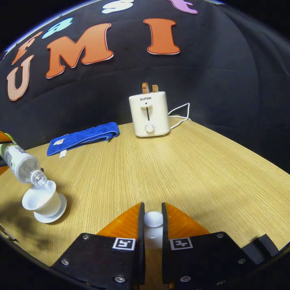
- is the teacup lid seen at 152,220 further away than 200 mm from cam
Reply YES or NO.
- NO
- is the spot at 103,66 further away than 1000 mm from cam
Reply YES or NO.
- NO
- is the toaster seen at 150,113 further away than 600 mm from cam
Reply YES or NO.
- NO
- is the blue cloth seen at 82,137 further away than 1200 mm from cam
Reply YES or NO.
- NO
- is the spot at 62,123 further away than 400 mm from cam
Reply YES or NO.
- YES
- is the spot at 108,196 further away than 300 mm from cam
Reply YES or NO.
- NO
